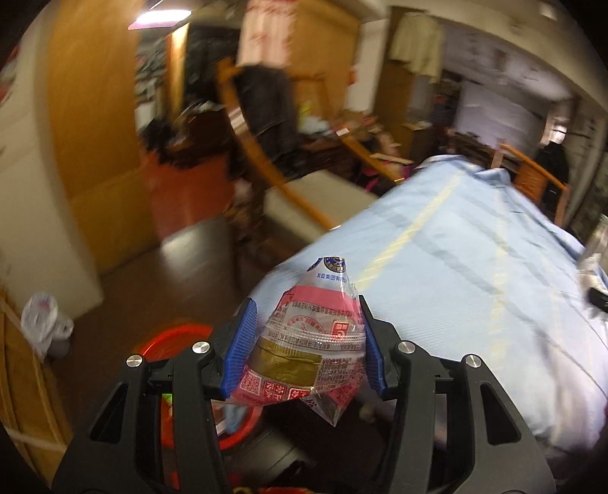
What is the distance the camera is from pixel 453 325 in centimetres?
17.9

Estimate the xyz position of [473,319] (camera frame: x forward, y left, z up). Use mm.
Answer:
(188, -176, -79)

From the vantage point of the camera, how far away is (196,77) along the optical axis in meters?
2.618

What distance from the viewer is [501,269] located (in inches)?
10.56

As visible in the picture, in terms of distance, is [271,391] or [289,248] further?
[289,248]

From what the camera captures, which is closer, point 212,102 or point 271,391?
point 271,391

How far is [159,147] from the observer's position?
2.739 meters

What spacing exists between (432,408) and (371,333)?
0.139ft

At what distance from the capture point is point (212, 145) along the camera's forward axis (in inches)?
116.83

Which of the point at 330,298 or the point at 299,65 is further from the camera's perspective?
the point at 299,65

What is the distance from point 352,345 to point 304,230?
0.620 m

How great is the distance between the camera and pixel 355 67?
1995mm

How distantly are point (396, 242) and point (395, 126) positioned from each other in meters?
2.321

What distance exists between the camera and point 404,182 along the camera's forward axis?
0.421m

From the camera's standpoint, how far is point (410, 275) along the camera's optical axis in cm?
22.5

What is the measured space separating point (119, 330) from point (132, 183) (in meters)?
0.834

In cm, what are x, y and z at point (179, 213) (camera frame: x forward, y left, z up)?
(180.8, 108.3, 26.0)

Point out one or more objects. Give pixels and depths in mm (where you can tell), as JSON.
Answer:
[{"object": "bed", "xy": [475, 266], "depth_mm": 263}, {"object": "red basket", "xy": [179, 342], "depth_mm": 336}, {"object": "white cabinet", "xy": [23, 190]}, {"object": "white plastic bag", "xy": [44, 323]}]
